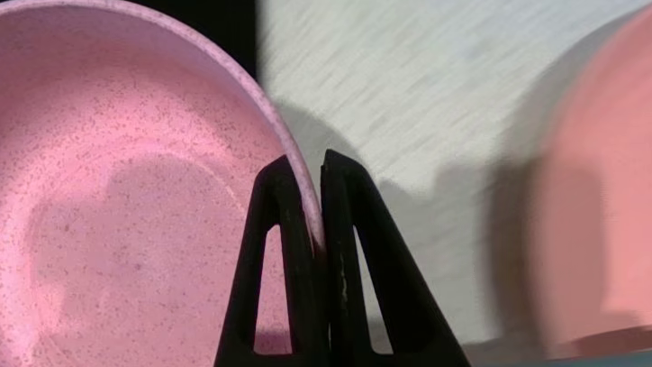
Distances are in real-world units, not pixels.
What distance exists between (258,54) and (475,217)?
9.3 centimetres

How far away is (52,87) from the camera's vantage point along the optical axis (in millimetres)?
155

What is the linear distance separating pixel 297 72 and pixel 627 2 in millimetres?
120

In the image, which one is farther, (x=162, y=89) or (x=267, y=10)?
(x=267, y=10)

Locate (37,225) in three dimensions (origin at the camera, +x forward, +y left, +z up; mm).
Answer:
(167, 88, -13)

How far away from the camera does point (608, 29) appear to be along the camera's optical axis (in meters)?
0.22

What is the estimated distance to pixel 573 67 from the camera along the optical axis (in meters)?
0.21

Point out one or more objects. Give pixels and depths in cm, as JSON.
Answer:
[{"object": "bench", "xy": [417, 30], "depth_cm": 21.5}, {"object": "pink bowl", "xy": [38, 254], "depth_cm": 16.6}]

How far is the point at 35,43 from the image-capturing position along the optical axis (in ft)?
0.46

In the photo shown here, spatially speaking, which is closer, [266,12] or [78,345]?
[78,345]

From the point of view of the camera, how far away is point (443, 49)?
212 mm

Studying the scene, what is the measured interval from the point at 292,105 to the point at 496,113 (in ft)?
0.23

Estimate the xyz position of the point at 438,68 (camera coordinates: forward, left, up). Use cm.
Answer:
(21.0, -3.7, 3.9)

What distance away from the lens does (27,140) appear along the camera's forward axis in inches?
6.40

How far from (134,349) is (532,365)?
4.36 inches

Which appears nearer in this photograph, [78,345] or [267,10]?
[78,345]

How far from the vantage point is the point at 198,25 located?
0.698 feet

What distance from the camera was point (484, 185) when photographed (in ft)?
0.64
